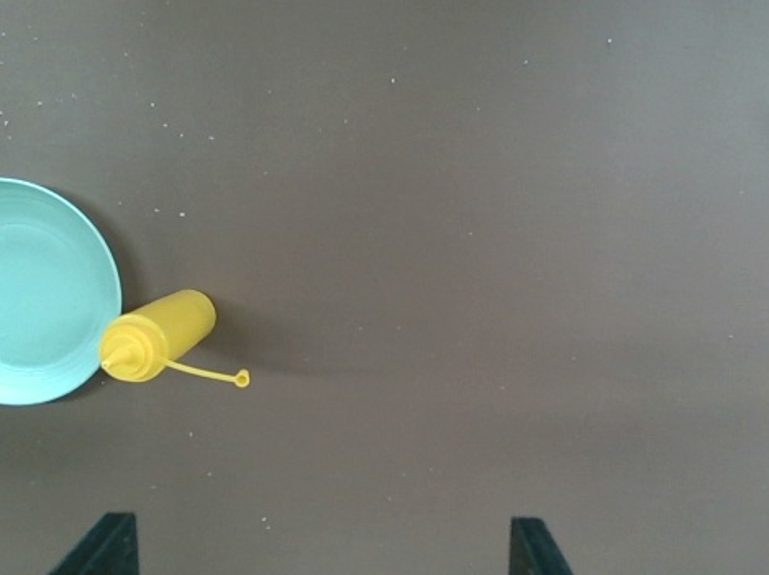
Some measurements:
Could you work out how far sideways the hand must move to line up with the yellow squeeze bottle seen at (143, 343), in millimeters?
left by 138 millimeters
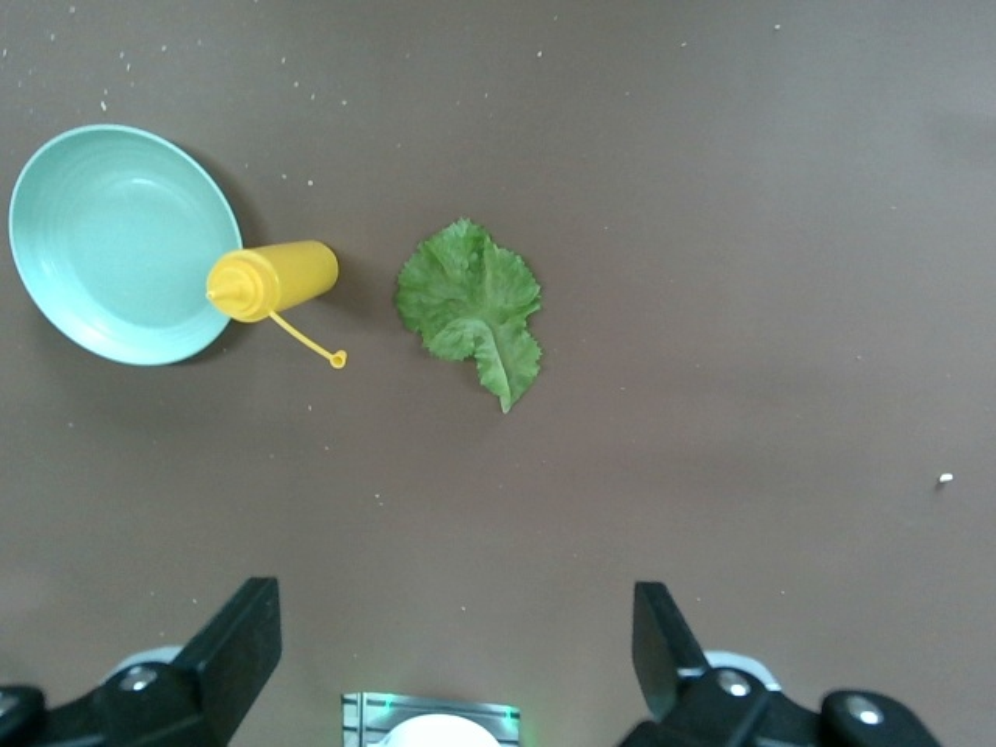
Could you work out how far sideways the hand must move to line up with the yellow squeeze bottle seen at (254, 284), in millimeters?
left by 146 millimeters
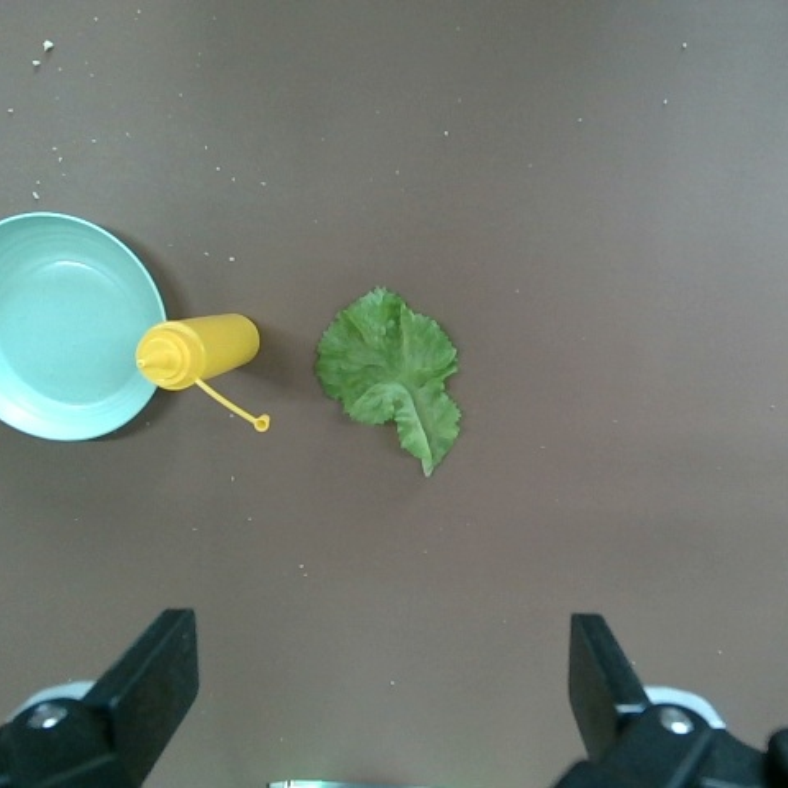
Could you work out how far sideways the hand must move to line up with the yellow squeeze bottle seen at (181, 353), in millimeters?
left by 155 millimeters
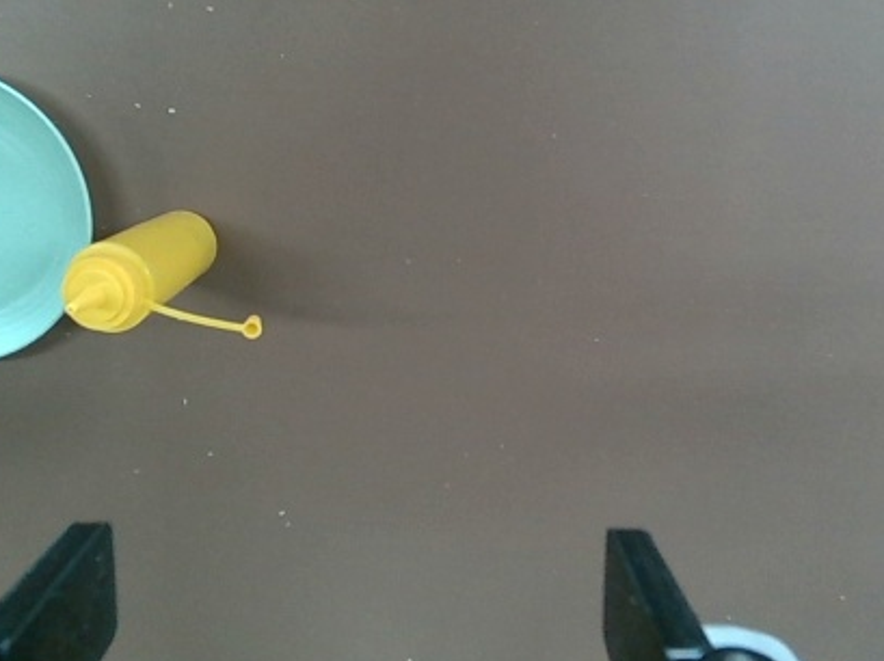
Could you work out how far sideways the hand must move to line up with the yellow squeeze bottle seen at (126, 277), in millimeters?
left by 136 millimeters
